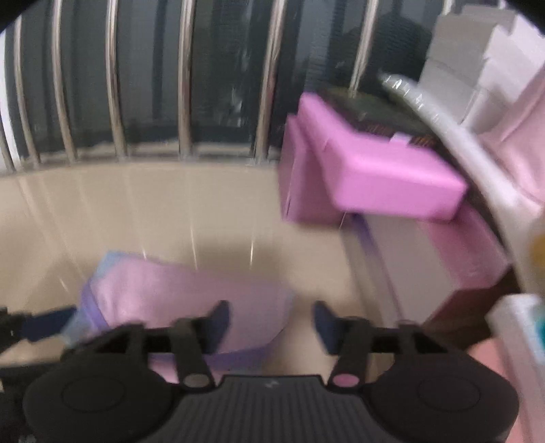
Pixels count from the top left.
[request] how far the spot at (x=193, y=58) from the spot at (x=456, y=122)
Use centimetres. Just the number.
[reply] 38.1
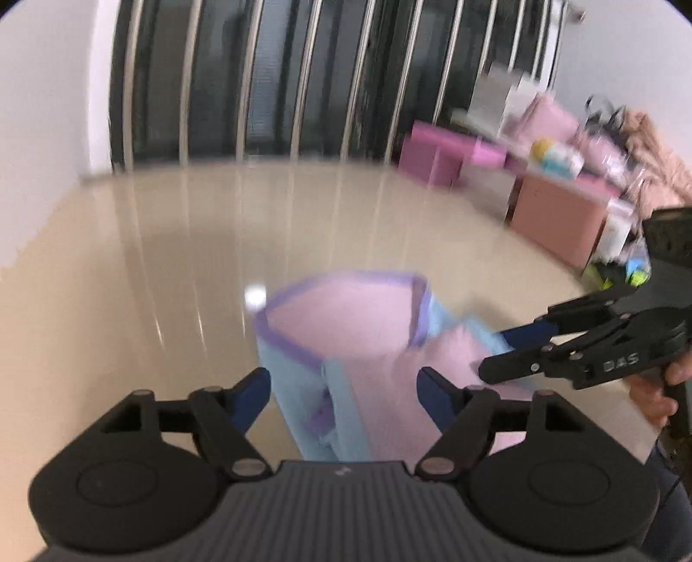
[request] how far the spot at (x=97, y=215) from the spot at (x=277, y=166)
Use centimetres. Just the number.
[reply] 43.4
